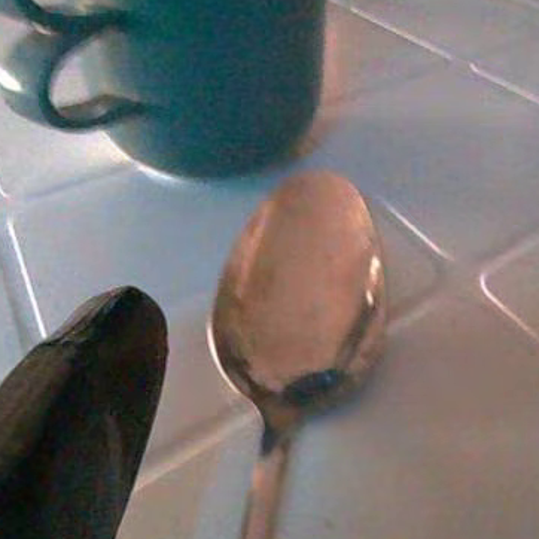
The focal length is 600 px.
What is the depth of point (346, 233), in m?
0.153
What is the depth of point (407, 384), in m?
0.126
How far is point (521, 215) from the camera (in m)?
0.174
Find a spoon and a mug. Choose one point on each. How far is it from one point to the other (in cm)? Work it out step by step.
Spoon: pixel (300, 289), depth ≈ 13.7 cm
Mug: pixel (210, 43), depth ≈ 14.9 cm
Offset across the image ≈ 6.5 cm
Depth offset = 14.9 - 13.7 = 1.2 cm
Distance = √(offset across the image² + depth offset²) = √(6.5² + 1.2²) = 6.6 cm
